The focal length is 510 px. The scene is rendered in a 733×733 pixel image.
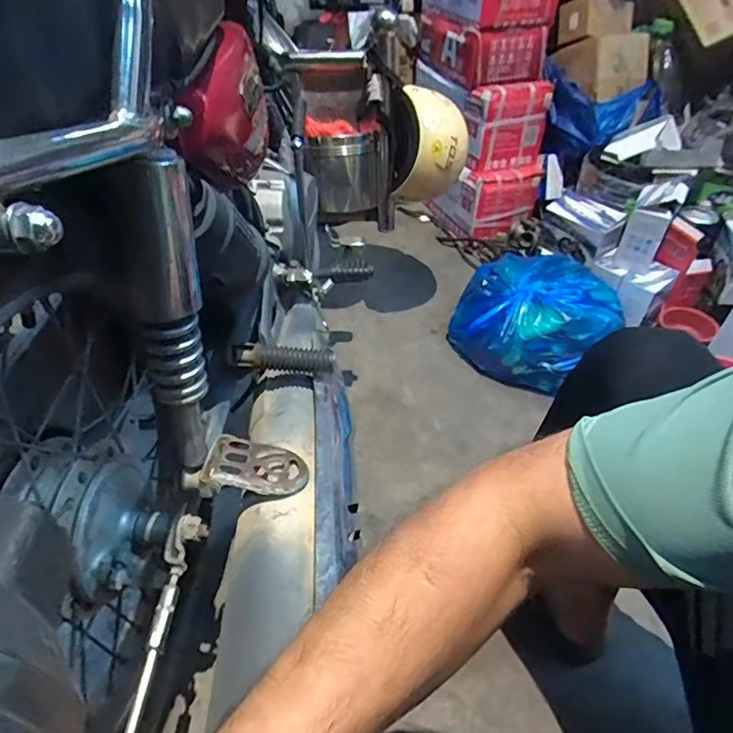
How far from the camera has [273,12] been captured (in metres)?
1.184

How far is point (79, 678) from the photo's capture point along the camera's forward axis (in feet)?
1.765

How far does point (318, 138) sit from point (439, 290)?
0.503 meters

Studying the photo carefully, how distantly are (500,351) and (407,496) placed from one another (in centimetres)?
38.4

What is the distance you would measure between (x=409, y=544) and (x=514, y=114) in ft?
4.785

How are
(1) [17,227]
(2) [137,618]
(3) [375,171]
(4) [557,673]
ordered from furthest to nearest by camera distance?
(3) [375,171] → (4) [557,673] → (2) [137,618] → (1) [17,227]

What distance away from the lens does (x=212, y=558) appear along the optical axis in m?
0.756

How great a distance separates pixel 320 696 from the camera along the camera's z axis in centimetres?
23.7

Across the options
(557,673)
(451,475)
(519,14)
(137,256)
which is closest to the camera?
(137,256)

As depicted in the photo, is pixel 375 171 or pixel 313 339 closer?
pixel 313 339

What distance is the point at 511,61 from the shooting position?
1.372 metres

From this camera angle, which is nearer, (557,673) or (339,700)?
(339,700)

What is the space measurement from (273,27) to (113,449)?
105.8cm

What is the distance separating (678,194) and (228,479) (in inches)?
45.17

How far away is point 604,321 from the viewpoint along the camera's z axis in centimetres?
106.7

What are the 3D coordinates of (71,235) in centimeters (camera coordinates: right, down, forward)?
(-20.8, -9.2, 36.0)

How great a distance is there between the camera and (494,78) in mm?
1418

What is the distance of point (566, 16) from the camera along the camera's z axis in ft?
4.504

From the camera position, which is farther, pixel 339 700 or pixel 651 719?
pixel 651 719

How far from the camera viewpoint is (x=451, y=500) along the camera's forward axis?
0.871 ft

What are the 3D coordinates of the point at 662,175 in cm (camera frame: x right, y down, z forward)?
(72.6, -46.9, 125.4)

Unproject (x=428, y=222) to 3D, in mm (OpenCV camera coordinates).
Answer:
(203, -474, 1689)

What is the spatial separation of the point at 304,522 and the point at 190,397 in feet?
0.475
